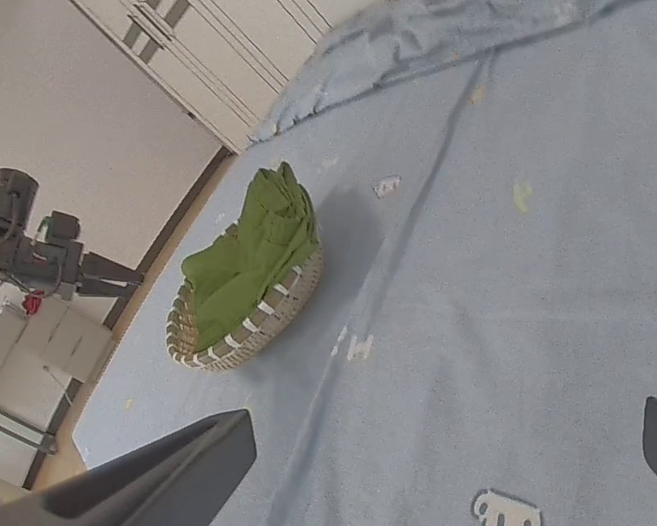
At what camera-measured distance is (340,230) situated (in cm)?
60.4

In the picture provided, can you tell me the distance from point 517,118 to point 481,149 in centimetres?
6.0

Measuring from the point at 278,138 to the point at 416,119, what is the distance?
0.588m

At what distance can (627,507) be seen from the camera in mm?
190

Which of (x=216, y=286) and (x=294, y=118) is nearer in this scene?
(x=216, y=286)

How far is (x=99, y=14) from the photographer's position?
6.427 ft

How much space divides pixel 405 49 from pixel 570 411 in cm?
74.1

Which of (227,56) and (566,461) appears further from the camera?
(227,56)

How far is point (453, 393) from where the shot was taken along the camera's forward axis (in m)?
0.328

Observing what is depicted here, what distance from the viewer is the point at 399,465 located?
329 millimetres

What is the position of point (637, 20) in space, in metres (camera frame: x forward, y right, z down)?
(0.383, 0.381, -0.308)

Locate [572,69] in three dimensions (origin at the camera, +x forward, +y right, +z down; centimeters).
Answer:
(43.0, 29.8, -24.1)

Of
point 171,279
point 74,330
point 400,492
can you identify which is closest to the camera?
point 400,492

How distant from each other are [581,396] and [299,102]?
98.8 centimetres

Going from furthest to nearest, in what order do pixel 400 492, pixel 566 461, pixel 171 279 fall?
1. pixel 171 279
2. pixel 400 492
3. pixel 566 461

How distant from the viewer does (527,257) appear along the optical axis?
0.343 metres

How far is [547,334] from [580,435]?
0.270 feet

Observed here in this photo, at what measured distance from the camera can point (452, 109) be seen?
579mm

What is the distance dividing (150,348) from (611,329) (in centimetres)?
88.1

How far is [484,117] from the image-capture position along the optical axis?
1.660ft

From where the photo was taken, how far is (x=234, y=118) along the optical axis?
2.243 metres

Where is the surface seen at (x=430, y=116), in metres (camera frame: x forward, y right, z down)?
(0.614, 0.152, -0.227)
